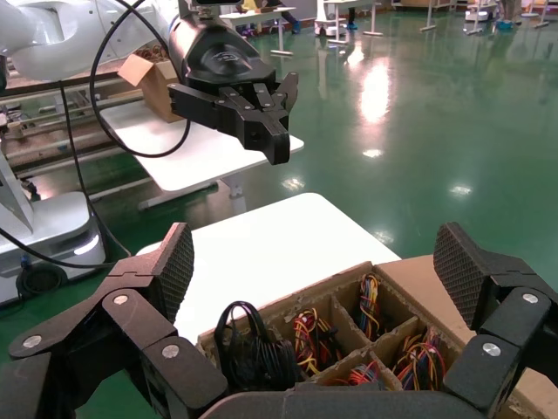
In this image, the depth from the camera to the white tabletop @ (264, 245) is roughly 0.98 metres.
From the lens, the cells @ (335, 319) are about 0.48 metres away.
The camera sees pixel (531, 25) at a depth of 6.48 metres.
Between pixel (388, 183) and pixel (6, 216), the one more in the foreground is pixel (6, 216).
